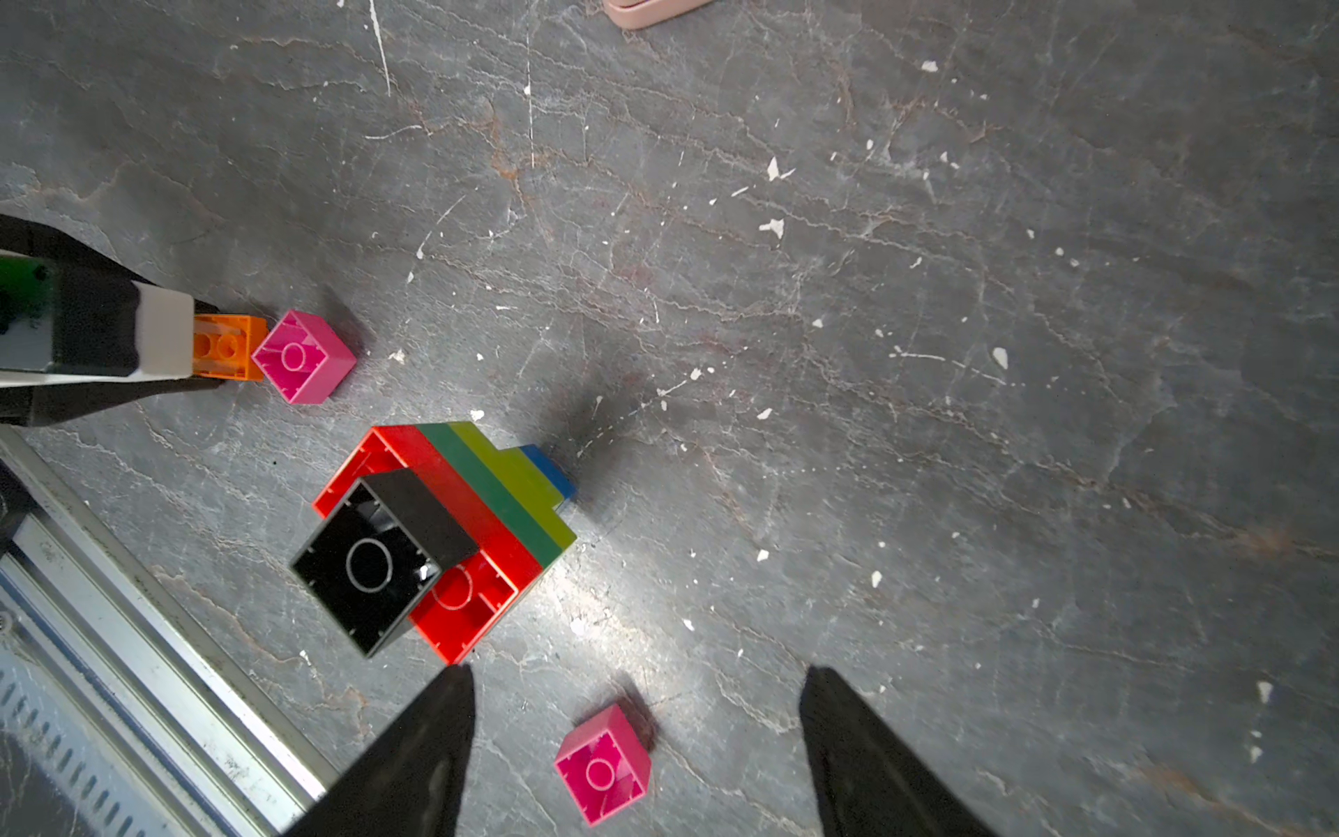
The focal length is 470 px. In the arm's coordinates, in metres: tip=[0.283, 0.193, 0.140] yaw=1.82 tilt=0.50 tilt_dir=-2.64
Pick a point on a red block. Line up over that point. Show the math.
Red block: at (481, 588)
Going straight down, the gripper lands at: (685, 539)
Error right in the image ≈ -0.054 m
Error up in the image ≈ 0.006 m, ignoring height (the point only appears below the landing spot because of the viewpoint)
Image right, in the arm's axes = (cos(yaw), sin(yaw)) = (cos(1.82), sin(1.82)) = (-0.247, 0.969)
Image up, in the arm's axes = (-sin(yaw), cos(yaw)) = (-0.969, -0.247)
Move = error right × image right + error up × image up = -0.054 × (-0.247, 0.969) + 0.006 × (-0.969, -0.247) = (0.008, -0.054) m
Target = tip + move = (0.283, 0.193) + (0.008, -0.054) = (0.291, 0.139) m
Length of the move = √(0.008² + (-0.054)²) = 0.055 m
Lined up already (within 0.02 m)? 0.055 ≥ 0.02, so no
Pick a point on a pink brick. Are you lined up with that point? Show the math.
Pink brick: at (602, 762)
Going straight down, the gripper lands at: (685, 539)
Error right in the image ≈ -0.037 m
Error up in the image ≈ -0.094 m
Image right, in the arm's axes = (cos(yaw), sin(yaw)) = (cos(1.82), sin(1.82)) = (-0.247, 0.969)
Image up, in the arm's axes = (-sin(yaw), cos(yaw)) = (-0.969, -0.247)
Move = error right × image right + error up × image up = -0.037 × (-0.247, 0.969) + (-0.094) × (-0.969, -0.247) = (0.100, -0.013) m
Target = tip + move = (0.283, 0.193) + (0.100, -0.013) = (0.383, 0.180) m
Length of the move = √(0.100² + (-0.013)²) = 0.101 m
Lined up (within 0.02 m)? 0.101 ≥ 0.02, so no
